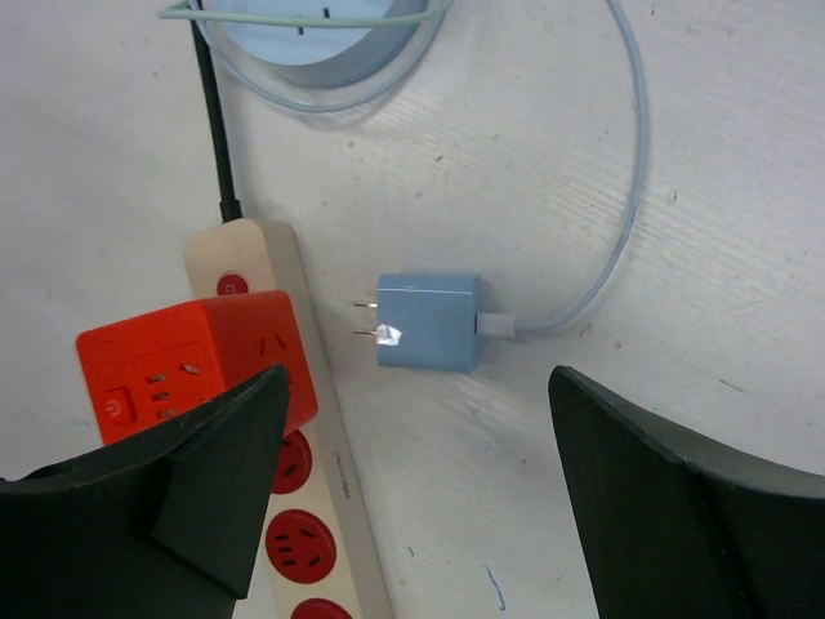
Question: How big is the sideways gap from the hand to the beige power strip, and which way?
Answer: 0.078 m left.

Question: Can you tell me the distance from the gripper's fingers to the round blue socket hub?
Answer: 0.150 m.

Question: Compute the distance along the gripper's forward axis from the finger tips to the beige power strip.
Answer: 0.087 m.

